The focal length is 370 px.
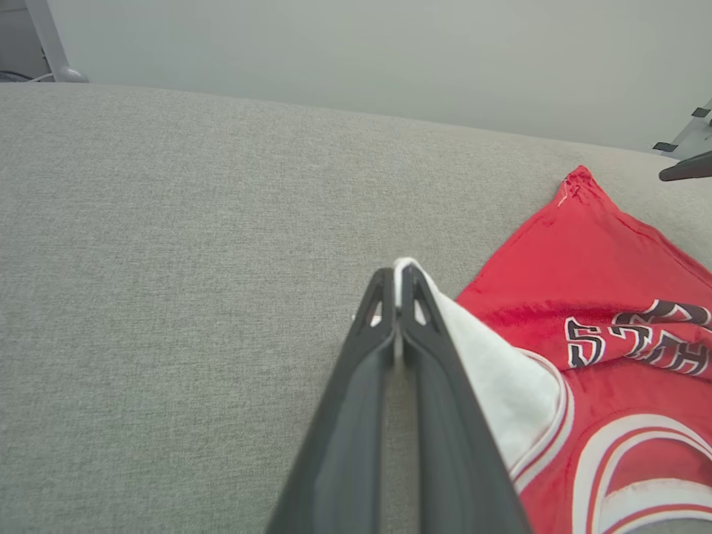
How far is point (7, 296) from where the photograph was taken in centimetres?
20.9

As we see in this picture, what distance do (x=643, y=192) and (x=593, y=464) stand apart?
368 millimetres

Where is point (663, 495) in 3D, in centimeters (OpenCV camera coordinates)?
(18.5, 13.9, 20.0)

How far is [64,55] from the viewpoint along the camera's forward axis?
54.7 cm

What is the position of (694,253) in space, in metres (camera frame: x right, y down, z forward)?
(0.363, -0.014, 0.352)

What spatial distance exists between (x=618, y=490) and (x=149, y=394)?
26.4 cm

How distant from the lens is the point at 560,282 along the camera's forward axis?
27.6cm

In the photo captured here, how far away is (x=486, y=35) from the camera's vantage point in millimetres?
536

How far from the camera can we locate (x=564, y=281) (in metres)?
0.278

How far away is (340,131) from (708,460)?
1.302 feet

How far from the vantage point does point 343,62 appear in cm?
56.4

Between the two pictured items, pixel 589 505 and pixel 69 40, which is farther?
pixel 69 40

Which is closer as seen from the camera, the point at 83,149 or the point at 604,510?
the point at 604,510

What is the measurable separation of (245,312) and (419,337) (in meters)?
0.167

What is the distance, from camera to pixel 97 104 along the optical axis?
0.333 meters

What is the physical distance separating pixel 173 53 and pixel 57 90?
0.259 metres

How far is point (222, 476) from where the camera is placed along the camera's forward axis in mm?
178

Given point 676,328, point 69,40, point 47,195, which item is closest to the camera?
point 676,328

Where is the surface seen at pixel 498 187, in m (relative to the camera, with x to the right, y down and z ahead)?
(0.142, -0.080, 0.349)

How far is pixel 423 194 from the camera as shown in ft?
1.044

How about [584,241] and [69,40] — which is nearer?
[584,241]

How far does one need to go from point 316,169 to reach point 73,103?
0.749 ft

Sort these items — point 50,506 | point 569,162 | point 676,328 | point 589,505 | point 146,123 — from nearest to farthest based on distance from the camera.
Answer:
point 50,506 → point 589,505 → point 676,328 → point 146,123 → point 569,162
